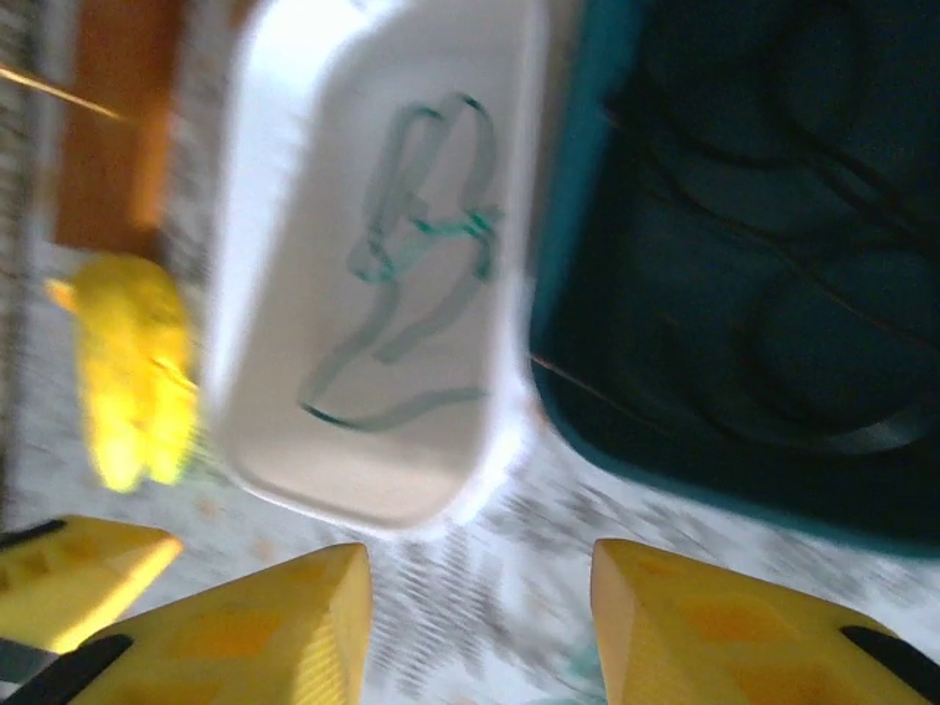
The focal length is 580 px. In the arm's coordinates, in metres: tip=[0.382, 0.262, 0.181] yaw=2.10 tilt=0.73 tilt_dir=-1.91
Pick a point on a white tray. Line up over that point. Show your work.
White tray: pixel (331, 72)
Where the gripper would land: (637, 490)
Offset right in the picture ~ -0.167 m
Offset up in the picture ~ 0.210 m
Picture right, in the arm's axes = (cos(yaw), sin(yaw)) = (cos(2.10), sin(2.10)) = (-0.505, 0.863)
Picture up, in the arm's axes = (-sin(yaw), cos(yaw)) = (-0.863, -0.505)
Move = offset right * picture right + offset up * picture up = -0.167 * (-0.505, 0.863) + 0.210 * (-0.863, -0.505) = (-0.097, -0.250) m
Target = tip + move = (0.382, 0.262) + (-0.097, -0.250) = (0.285, 0.012) m
Distance to move = sqrt((-0.097)**2 + (-0.250)**2) = 0.268 m
Lined up before the move (within 0.02 m)? 0.268 >= 0.02, so no
